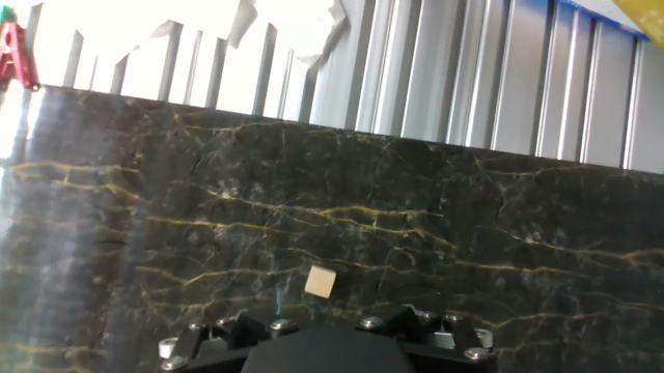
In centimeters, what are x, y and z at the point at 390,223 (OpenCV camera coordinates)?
(4.7, 3.5, 39.3)

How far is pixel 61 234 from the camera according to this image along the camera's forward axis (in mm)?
382

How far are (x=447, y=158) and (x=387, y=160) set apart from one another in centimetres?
5.1

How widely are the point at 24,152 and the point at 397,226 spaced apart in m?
0.314

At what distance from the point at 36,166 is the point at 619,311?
49.9 centimetres

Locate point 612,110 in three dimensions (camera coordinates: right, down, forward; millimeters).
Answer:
(242, -62, 410)

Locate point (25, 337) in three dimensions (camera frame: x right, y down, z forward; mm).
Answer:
(-247, 124, 375)

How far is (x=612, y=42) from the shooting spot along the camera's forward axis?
416mm

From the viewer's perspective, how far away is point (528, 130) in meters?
0.406

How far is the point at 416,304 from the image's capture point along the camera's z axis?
38.8 centimetres

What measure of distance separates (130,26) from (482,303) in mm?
375

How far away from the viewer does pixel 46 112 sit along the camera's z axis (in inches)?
15.35

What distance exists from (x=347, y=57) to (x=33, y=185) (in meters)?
0.280

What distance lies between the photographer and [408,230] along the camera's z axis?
393 millimetres

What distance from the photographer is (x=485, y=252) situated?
15.51 inches

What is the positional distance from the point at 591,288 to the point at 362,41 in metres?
0.285

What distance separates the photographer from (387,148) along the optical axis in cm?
39.8

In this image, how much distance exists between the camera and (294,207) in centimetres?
39.1
